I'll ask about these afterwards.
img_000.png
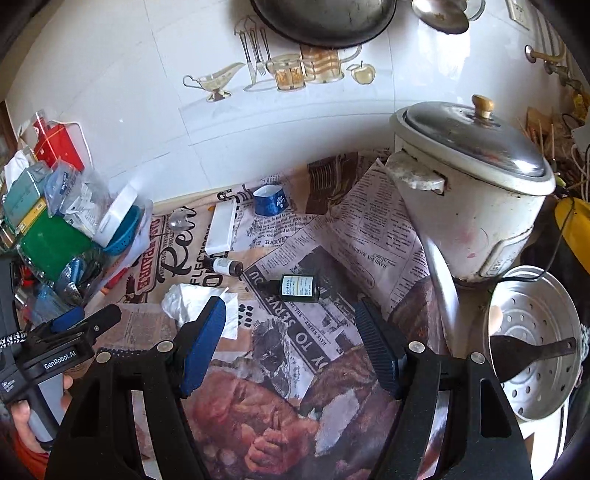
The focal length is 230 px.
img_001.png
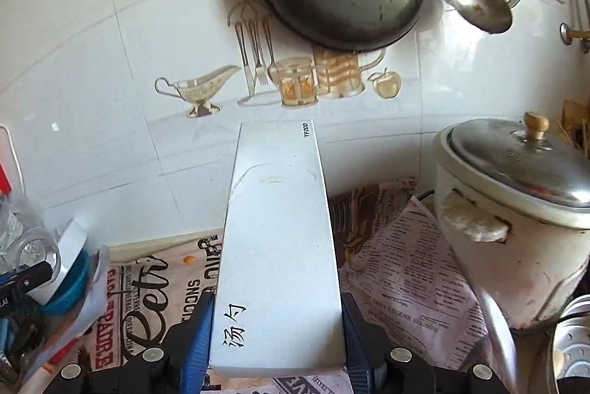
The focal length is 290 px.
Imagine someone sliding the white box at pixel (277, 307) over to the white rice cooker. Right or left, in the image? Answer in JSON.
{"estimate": "right"}

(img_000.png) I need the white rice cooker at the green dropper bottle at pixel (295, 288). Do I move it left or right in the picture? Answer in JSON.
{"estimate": "left"}

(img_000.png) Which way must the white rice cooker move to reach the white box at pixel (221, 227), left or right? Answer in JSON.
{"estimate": "left"}

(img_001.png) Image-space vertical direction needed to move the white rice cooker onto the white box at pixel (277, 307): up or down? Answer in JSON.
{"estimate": "down"}

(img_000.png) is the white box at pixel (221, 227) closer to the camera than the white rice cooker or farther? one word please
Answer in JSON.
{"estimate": "farther"}

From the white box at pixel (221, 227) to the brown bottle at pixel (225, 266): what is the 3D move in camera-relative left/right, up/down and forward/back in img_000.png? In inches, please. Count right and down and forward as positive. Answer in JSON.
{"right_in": 1.3, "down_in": 2.8, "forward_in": -3.4}

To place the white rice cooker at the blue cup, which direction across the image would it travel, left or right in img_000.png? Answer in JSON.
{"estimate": "left"}

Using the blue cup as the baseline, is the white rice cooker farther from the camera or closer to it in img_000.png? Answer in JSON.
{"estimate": "closer"}

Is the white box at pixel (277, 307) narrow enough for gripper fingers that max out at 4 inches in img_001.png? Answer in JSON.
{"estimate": true}

